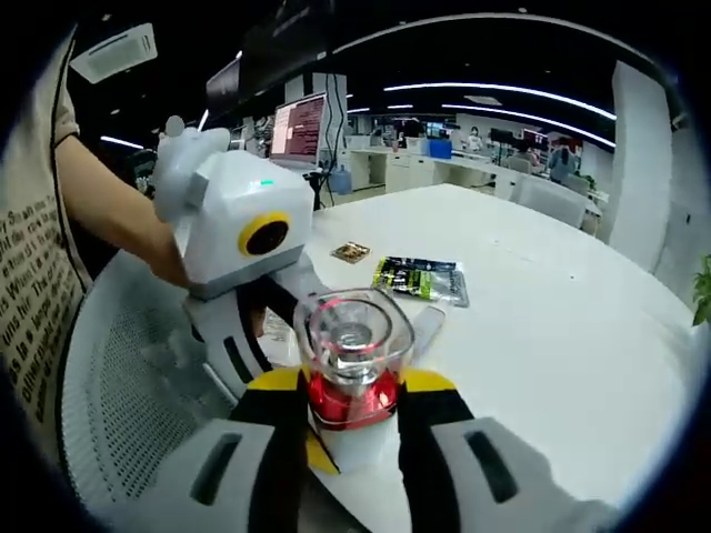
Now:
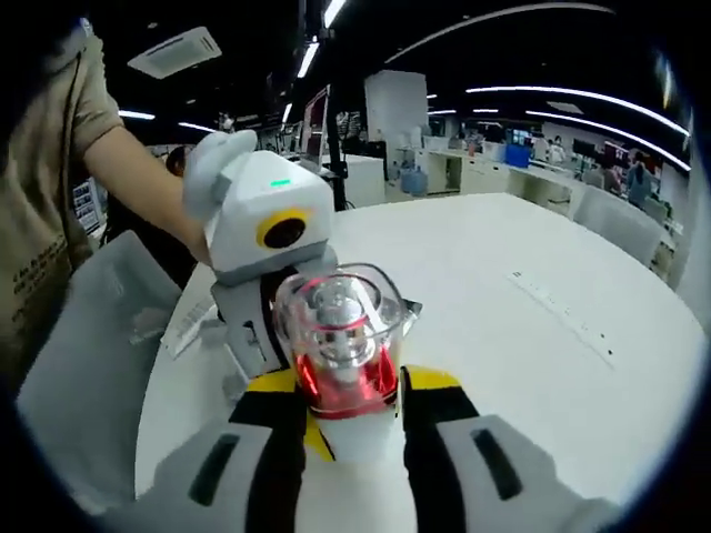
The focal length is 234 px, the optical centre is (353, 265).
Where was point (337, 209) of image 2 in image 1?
[314, 211]
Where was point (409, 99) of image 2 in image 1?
[331, 100]
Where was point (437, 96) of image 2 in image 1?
[353, 95]
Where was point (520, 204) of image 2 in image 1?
[465, 192]
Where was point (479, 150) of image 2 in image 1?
[402, 145]
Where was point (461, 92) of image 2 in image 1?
[379, 91]
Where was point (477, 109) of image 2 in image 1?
[391, 106]
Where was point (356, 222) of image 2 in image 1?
[353, 215]
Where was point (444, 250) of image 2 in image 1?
[440, 230]
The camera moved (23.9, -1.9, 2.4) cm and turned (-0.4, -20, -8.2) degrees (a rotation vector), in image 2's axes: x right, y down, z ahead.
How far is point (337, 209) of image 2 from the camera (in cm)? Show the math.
Same point in image 1: (314, 211)
Lens distortion: small
Corrected for the turn = (314, 211) rotated by (0.4, 20, 8.2) degrees = (405, 210)
Parallax in x = 405 - 337 = 68 px
Pixels from centre = 405 - 353 = 52 px
Depth = (focal length * move right - pixels from centre * move ahead) / parallax = (234 * 23.9 - 52 * 2.4) / 68 = (5592.6 - 124.8) / 68 = 5467.8 / 68 = 80.4 cm
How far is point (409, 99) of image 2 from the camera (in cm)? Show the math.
Same point in image 1: (331, 100)
Lens distortion: too large to triangulate
Depth: about 362.8 cm
